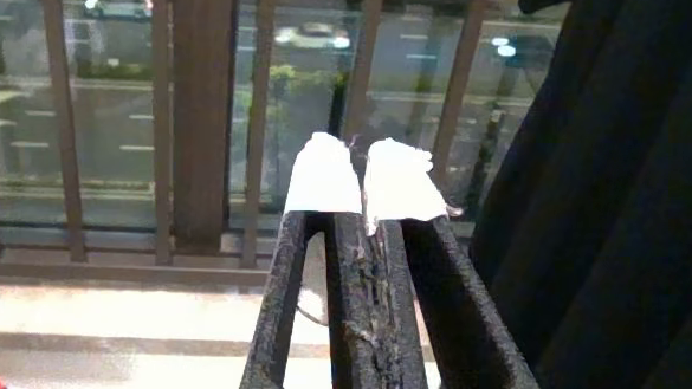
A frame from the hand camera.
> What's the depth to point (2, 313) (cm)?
The z-distance from the camera to point (2, 313) is 110.4 centimeters.
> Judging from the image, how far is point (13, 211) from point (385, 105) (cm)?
Going straight from point (13, 211) to point (385, 105) covers 57.9 centimeters.
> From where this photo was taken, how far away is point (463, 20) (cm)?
The camera sees point (463, 20) at a depth of 98.4 centimeters.
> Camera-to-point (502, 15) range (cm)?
Point (502, 15) sits 98.9 centimeters from the camera.
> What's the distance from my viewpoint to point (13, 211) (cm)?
The estimated depth of point (13, 211) from the camera is 112.9 centimeters.
